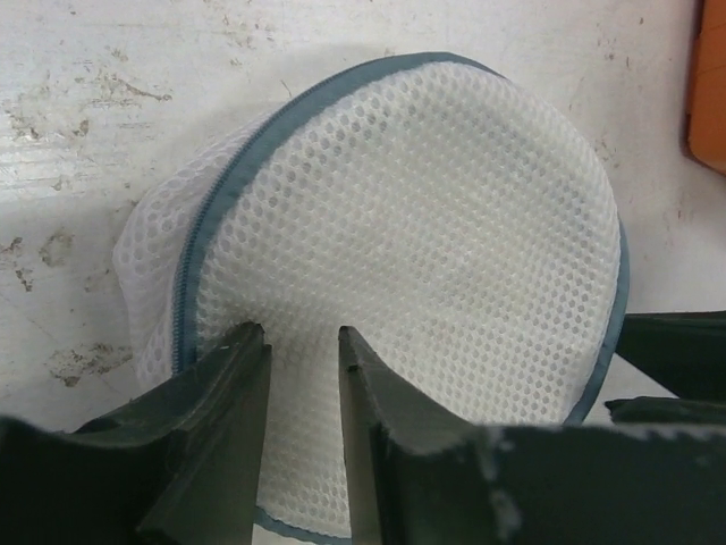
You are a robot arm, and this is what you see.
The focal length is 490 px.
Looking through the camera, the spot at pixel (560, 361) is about 7 in away.
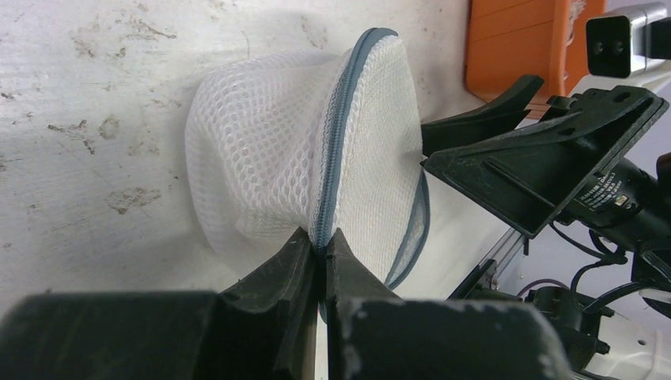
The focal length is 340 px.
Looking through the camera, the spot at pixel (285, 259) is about 4 in away.
